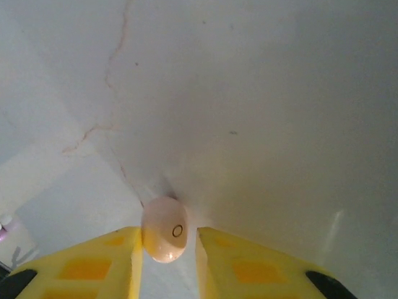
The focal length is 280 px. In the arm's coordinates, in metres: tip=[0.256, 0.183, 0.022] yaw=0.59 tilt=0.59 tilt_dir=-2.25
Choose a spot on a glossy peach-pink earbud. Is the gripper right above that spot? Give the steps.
Glossy peach-pink earbud: at (166, 228)
Where the gripper would land: (169, 239)
Offset right in the image ≈ -0.001 m
Offset up in the image ≈ 0.006 m
Image right, in the arm's axes = (cos(yaw), sin(yaw)) = (cos(0.59), sin(0.59)) = (0.831, 0.556)
Image up, in the arm's axes = (-sin(yaw), cos(yaw)) = (-0.556, 0.831)
Move = offset right × image right + offset up × image up = -0.001 × (0.831, 0.556) + 0.006 × (-0.556, 0.831) = (-0.004, 0.004) m
New position = tip + move = (0.256, 0.183) + (-0.004, 0.004) = (0.252, 0.187) m
Length of the move = √((-0.004)² + 0.004²) = 0.006 m
Lined up (within 0.02 m)? 0.006 < 0.02, so yes
